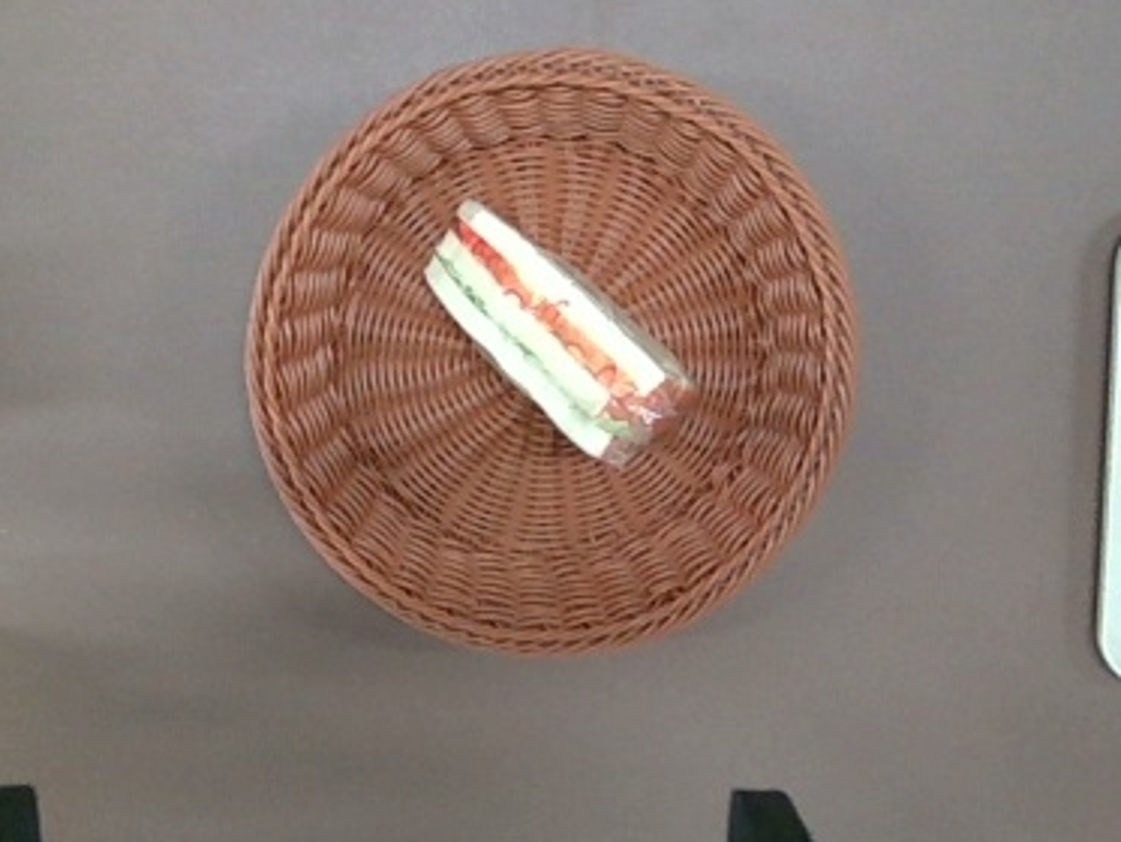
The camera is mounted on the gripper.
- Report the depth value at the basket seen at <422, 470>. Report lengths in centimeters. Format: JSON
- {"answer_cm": 61.4}
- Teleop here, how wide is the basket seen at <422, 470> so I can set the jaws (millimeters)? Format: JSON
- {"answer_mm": 292}
